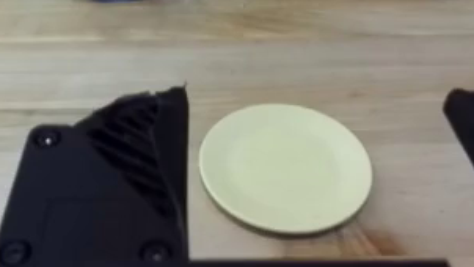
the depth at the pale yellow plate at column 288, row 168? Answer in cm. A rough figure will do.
39 centimeters
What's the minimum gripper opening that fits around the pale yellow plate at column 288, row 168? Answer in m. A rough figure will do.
0.12 meters
